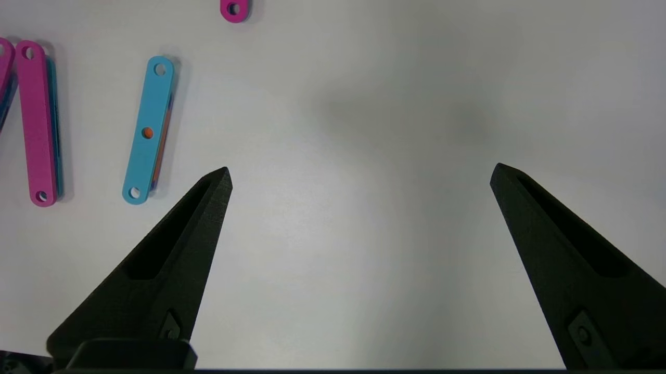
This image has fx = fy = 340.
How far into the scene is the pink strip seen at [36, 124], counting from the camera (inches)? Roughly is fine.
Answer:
10 in
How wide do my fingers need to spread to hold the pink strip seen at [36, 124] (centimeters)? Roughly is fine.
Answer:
2 cm
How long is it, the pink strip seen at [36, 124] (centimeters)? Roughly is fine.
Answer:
13 cm
